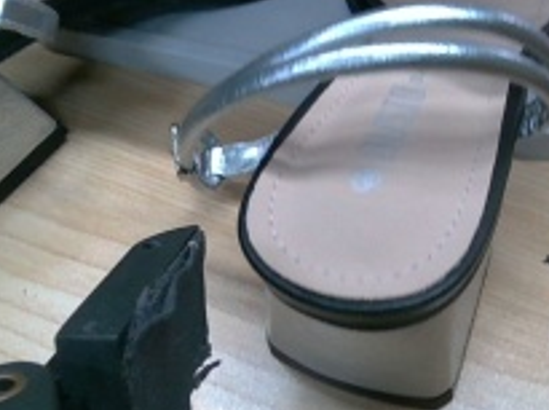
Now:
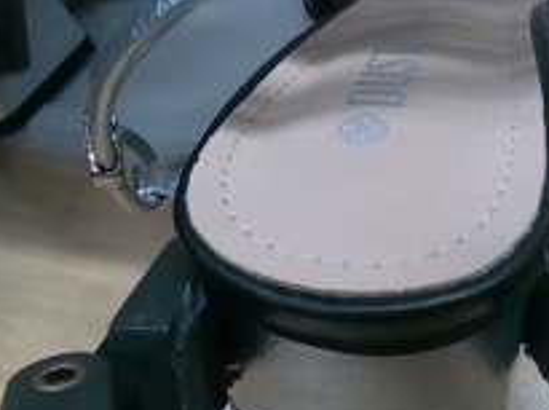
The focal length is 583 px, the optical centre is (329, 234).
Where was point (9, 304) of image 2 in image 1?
[87, 176]
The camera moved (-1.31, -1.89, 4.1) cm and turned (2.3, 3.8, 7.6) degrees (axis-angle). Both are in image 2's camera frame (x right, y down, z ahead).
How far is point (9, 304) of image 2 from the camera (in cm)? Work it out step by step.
Match in image 1: (87, 176)
Lens distortion: small
Corrected for the turn = (87, 176) rotated by (-2.3, -3.8, -7.6) degrees = (37, 234)
Parallax in y = 234 − 304 = -70 px
Pixels from centre = 234 − 234 = 0 px
Depth = (focal length × move down − pixels from centre × move ahead) ÷ parallax = (583 × (-1.89) − 0 × 4.1) ÷ (-70) = (-1101.87 − 0) ÷ (-70) = -1101.87 ÷ (-70) = 15.7 cm
